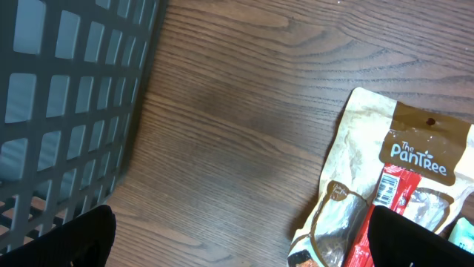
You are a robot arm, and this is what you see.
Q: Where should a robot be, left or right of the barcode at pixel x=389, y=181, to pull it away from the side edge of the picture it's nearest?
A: left
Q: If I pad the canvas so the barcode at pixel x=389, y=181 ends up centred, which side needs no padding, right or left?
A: left
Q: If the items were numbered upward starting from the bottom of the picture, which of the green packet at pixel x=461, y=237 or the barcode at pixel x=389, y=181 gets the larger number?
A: the barcode
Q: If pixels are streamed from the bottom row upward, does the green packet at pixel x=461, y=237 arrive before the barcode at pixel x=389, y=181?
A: yes
